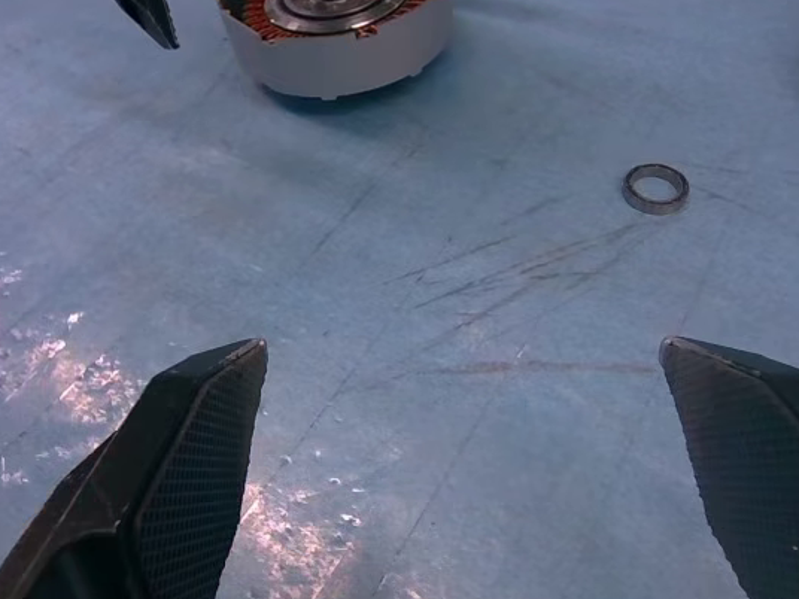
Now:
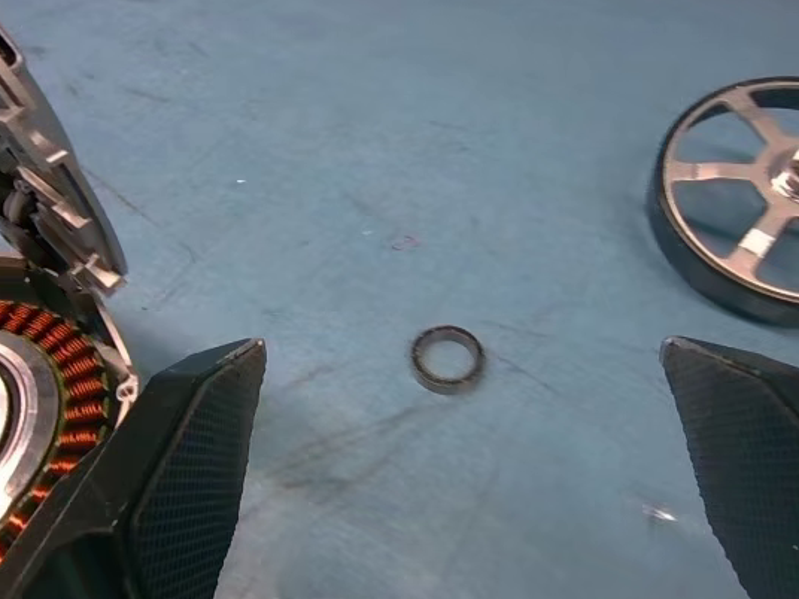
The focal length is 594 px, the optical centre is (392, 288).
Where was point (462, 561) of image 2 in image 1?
[691, 324]
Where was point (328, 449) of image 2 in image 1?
[568, 253]
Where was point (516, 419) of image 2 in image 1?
[720, 230]
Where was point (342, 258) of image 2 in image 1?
[548, 121]
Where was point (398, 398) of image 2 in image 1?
[618, 218]
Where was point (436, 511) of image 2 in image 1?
[664, 293]
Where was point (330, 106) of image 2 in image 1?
[508, 4]
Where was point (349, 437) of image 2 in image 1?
[583, 245]
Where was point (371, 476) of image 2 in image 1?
[607, 270]
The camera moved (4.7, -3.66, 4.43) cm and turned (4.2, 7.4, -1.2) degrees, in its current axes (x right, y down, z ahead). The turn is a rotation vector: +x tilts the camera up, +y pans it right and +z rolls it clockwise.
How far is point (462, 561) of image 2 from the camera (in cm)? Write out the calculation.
In image 1: (691, 324)
Lens distortion: small
With the camera's turn undone = (691, 324) rotated by (-4.2, -7.4, 1.2) degrees = (601, 370)
Shift in y = 370 - 561 = -191 px
Pixels from centre = 370 - 288 = 82 px
Depth = (focal length × move down - pixels from centre × move ahead) / shift = (594 × (-3.66) - 82 × 4.43) / (-191) = (-2174.04 - 363.26) / (-191) = -2537.3 / (-191) = 13.3 cm
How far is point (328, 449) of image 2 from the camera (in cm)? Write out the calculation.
In image 1: (568, 253)
Lens distortion: small
With the camera's turn undone = (568, 253) rotated by (-4.2, -7.4, 1.2) degrees = (487, 300)
Shift in x = 487 - 328 = 159 px
Pixels from centre = 487 - 392 = 95 px
Depth = (focal length × move right - pixels from centre × move ahead) / shift = (594 × 4.7 - 95 × 4.43) / 159 = (2791.8 - 420.85) / 159 = 2370.95 / 159 = 14.9 cm
